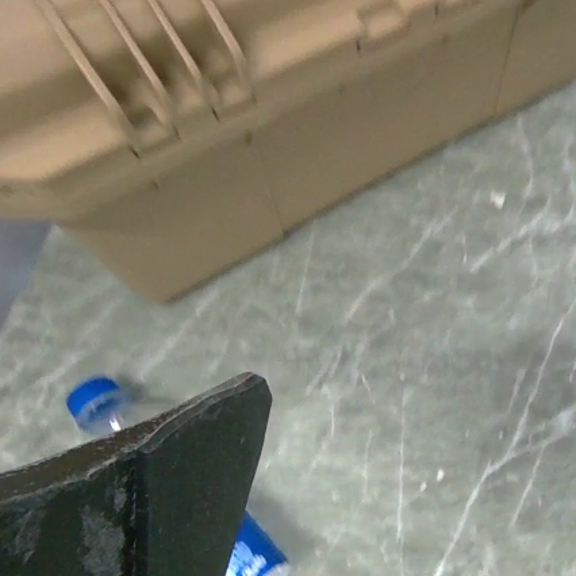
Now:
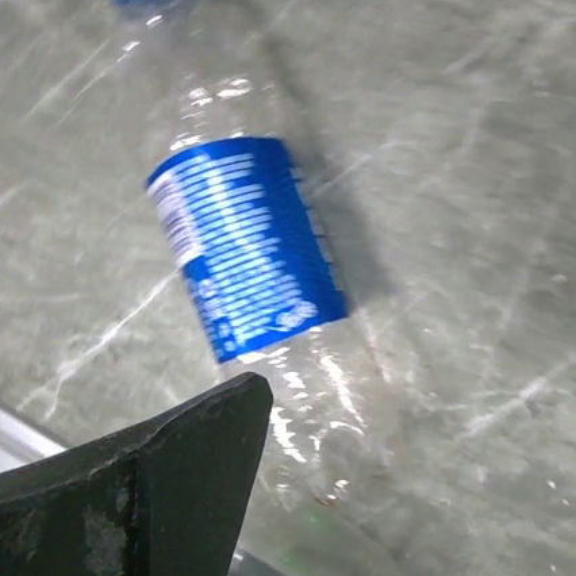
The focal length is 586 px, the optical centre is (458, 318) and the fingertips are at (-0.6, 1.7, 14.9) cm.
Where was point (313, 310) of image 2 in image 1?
[262, 561]
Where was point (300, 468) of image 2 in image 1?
out of view
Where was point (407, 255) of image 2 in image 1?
[317, 515]
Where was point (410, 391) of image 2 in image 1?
out of view
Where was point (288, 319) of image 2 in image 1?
[247, 573]
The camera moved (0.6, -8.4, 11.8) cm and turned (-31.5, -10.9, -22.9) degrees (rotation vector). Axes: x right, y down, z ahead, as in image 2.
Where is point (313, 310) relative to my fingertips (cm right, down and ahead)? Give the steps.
In image 1: (262, 561)
Lens distortion: small
With the camera's turn undone = (262, 561) rotated by (31.5, 10.9, 22.9) degrees = (375, 164)
Shift in y = 164 - 310 = -146 px
Pixels from centre = 164 - 318 = -154 px
Depth = (focal length * move down - pixels from centre * move ahead) / shift = (586 * (-8.4) - (-154) * 11.8) / (-146) = (-4922.4 - (-1817.2)) / (-146) = -3105.2 / (-146) = 21.3 cm
Right of the camera = (x - centre x) * depth / focal length = (313 - 458) * 21.3 / 586 = -5.3 cm
Down from the camera = (y - centre y) * depth / focal length = (310 - 318) * 21.3 / 586 = -0.3 cm
Offset = (right, down, depth) - fingertips = (-5.3, -0.3, 21.3) - (-0.6, 1.7, 14.9) = (-4.7, -2.0, 6.4) cm
Between the fingers? no
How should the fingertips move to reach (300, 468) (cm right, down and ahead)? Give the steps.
In image 1: out of view, so can't triangulate
Estimated depth: about 28.7 cm
Right of the camera = (x - centre x) * depth / focal length = (300 - 458) * 28.7 / 586 = -7.7 cm
Down from the camera = (y - centre y) * depth / focal length = (468 - 318) * 28.7 / 586 = 7.3 cm
Offset = (right, down, depth) - fingertips = (-7.7, 7.3, 28.7) - (-0.6, 1.7, 14.9) = (-7.1, 5.6, 13.8) cm
Between the fingers? no
